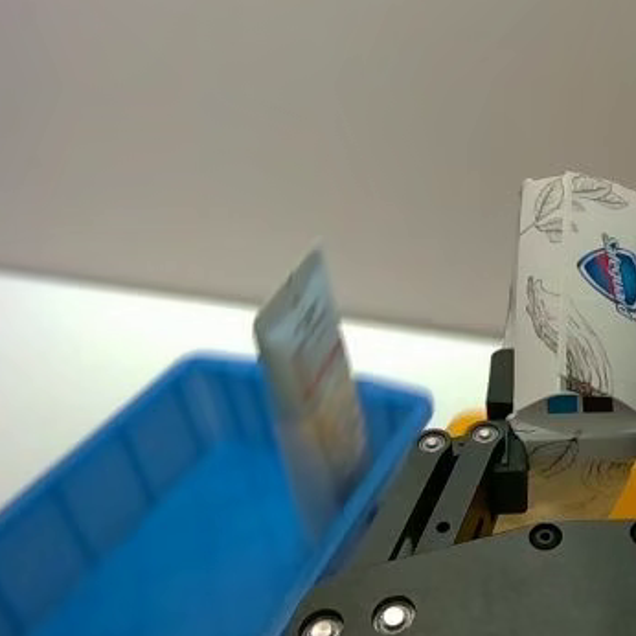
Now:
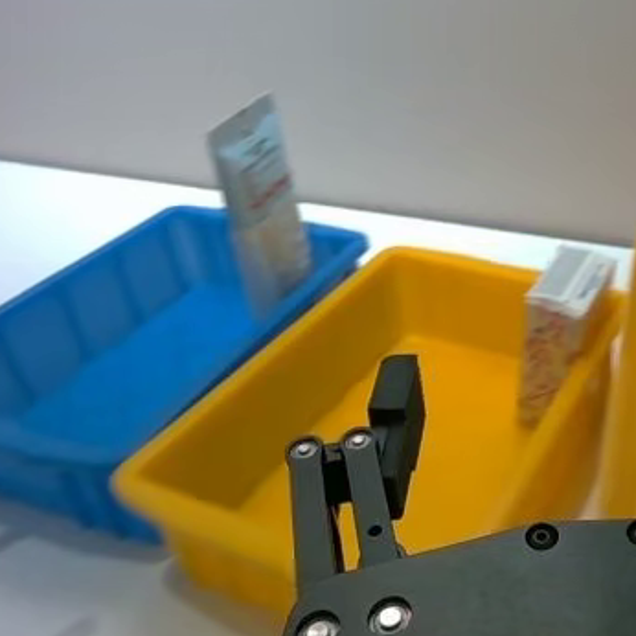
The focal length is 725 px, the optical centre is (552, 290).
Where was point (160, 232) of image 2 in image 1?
[175, 393]
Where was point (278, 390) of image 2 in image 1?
out of view
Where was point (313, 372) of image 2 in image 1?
hidden
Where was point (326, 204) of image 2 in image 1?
[358, 322]
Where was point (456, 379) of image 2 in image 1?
hidden
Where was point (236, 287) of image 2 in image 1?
[266, 447]
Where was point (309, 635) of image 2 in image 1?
on the gripper
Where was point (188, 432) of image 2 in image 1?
out of view
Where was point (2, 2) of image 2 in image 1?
out of view
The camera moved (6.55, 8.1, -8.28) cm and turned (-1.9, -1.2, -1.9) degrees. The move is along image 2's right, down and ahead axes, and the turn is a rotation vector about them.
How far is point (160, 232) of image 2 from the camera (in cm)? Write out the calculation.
Match in image 1: (175, 393)
Lens distortion: small
Without the rotation = (175, 393) rotated by (1.9, 1.2, 1.9) degrees = (193, 356)
Parallax in y = 356 - 232 = 124 px
Pixels from centre = 356 - 290 = 66 px
Depth = (focal length * move down - pixels from centre * move ahead) / parallax = (725 * 8.1 - 66 * (-8.28)) / 124 = (5872.5 - (-546.48)) / 124 = 6418.98 / 124 = 51.8 cm
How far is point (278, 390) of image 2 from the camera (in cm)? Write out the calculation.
Match in image 1: out of view, so can't triangulate
Depth by eye: about 39.6 cm
